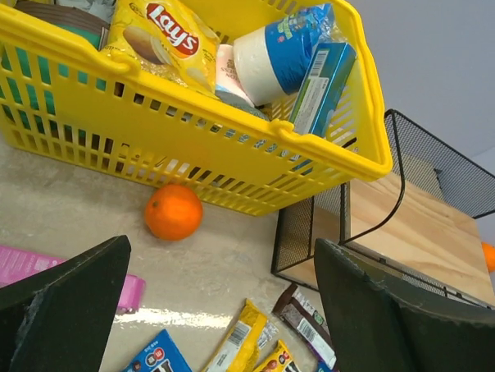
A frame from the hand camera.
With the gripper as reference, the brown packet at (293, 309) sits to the right.
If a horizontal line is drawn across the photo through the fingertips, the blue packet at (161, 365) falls below it.
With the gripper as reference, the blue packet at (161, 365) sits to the left.
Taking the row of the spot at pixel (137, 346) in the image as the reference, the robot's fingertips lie above it.
